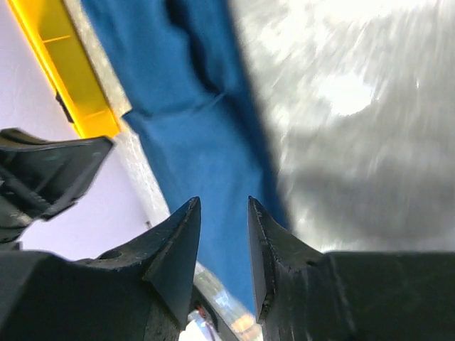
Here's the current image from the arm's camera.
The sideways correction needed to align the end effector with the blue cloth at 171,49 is 3.4 centimeters to the left.
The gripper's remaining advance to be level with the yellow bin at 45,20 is 34.7 centimeters.
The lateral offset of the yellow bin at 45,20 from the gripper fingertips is 27.7 centimeters to the left.
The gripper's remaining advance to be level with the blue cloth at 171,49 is 8.6 centimeters.
